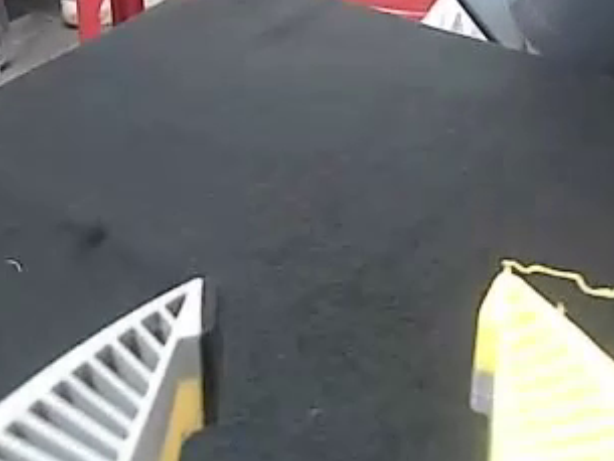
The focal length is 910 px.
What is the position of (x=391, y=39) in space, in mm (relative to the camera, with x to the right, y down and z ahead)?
(57, -128, 610)

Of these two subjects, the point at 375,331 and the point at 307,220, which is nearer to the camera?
the point at 375,331

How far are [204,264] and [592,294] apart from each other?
18.2 cm

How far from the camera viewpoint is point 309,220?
471mm

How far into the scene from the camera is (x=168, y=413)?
0.106m

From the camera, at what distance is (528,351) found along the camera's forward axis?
0.107 metres

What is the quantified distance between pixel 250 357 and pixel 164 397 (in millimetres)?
302

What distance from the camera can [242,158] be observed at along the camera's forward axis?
1.682 ft

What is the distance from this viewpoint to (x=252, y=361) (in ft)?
1.323

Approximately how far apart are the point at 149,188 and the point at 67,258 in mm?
65

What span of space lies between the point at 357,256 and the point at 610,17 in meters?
0.225

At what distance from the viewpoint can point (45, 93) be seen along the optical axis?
562mm

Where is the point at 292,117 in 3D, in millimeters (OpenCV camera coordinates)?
(-8, -67, 542)

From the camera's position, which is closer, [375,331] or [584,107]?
[375,331]

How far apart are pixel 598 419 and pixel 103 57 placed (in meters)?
0.542

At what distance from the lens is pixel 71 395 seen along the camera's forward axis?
0.101 m

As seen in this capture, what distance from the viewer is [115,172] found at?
0.503 meters

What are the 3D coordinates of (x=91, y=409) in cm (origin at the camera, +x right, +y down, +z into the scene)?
(-2.3, 1.9, 9.9)

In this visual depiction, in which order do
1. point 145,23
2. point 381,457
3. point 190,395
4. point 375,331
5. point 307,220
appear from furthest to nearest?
point 145,23, point 307,220, point 375,331, point 381,457, point 190,395

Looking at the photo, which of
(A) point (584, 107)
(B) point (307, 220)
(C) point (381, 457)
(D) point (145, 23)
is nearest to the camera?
(C) point (381, 457)

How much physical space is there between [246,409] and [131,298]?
8.4 cm

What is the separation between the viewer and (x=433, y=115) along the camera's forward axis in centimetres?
54.3

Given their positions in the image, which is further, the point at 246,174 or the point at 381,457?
the point at 246,174
